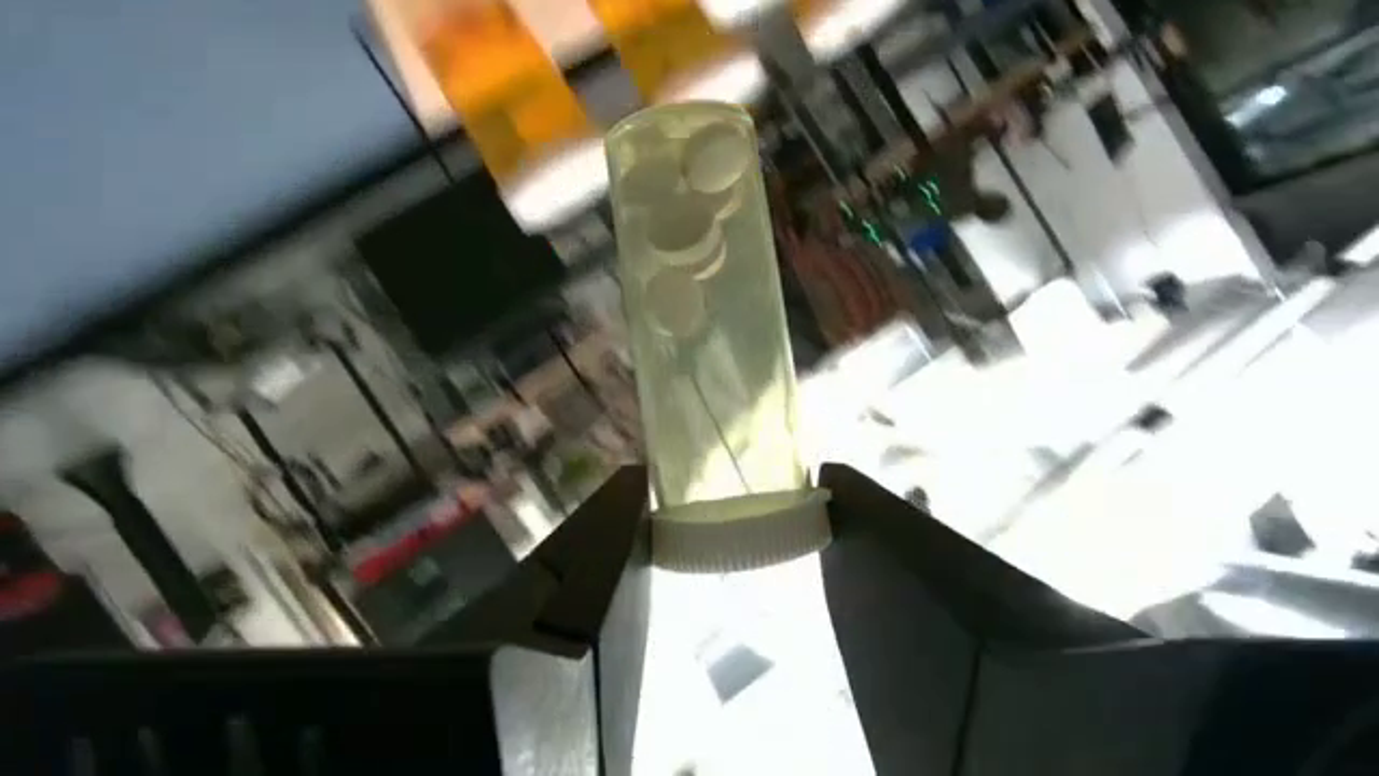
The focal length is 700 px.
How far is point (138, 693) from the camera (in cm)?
3.3
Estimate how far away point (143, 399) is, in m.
2.62
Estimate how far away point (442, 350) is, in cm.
258.5
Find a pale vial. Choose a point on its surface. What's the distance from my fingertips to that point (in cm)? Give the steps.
Where the fingertips would meet: at (753, 502), depth: about 10.9 cm
Pale vial: at (701, 302), depth: about 9.4 cm
Ahead = object depth - fingertip depth = 9.4 - 10.9 = -1.5 cm
Right of the fingertips: about -0.8 cm
Down from the fingertips: about -2.9 cm
Straight-line distance = sqrt(ahead^2 + right^2 + down^2) = sqrt((-1.5)^2 + (-0.8)^2 + (-2.9)^2) = 3.4 cm
